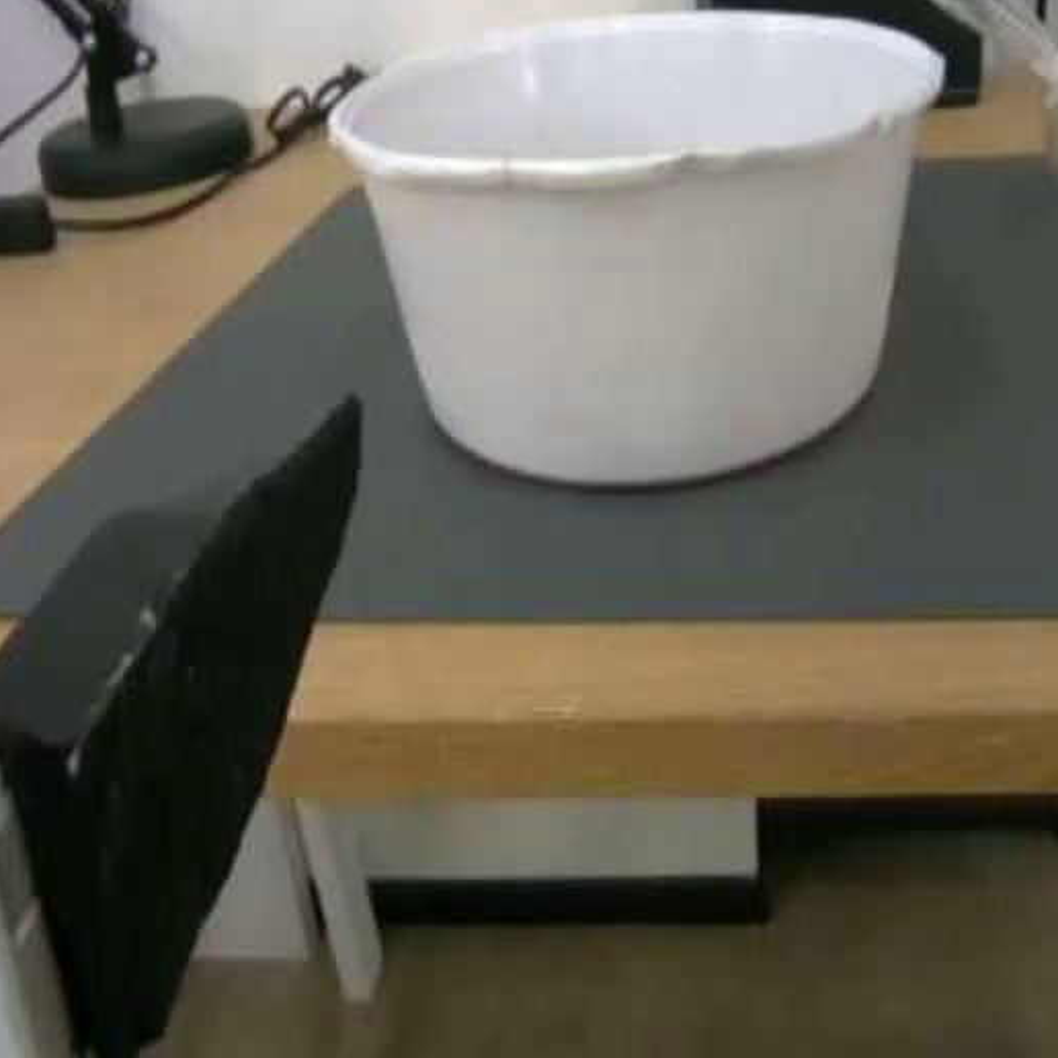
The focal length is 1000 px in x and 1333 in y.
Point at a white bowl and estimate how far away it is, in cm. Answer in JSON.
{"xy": [646, 236], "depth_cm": 30.1}
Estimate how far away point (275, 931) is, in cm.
115.2
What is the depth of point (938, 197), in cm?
57.7
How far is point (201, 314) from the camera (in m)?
0.518
